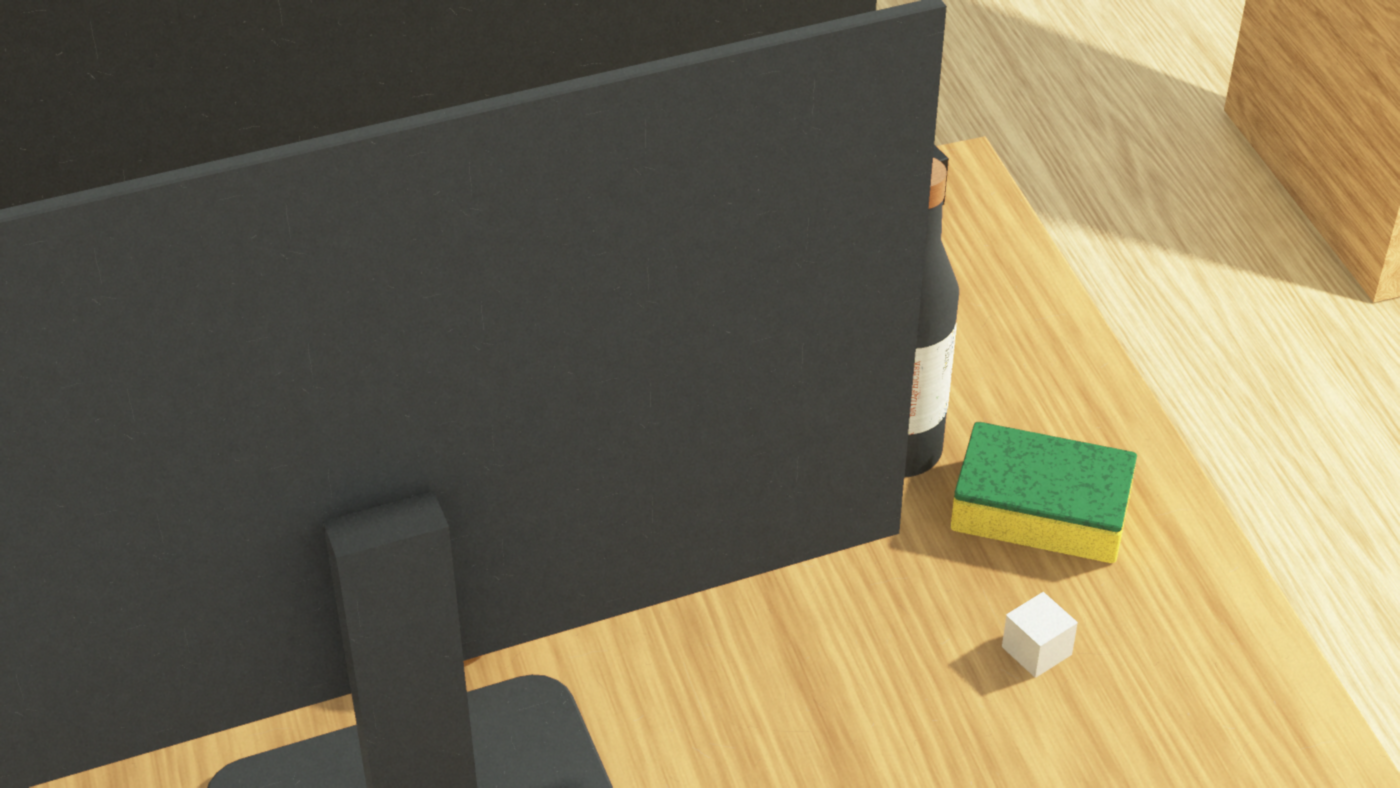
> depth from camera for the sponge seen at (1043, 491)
approx. 4.8 feet
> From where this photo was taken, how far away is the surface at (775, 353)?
approx. 3.8 feet
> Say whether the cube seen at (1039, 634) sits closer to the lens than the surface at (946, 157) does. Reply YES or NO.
YES
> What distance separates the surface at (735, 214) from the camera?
approx. 3.5 feet
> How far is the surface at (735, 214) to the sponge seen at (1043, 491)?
approx. 1.5 feet
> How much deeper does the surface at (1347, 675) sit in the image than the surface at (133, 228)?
approx. 4.5 feet
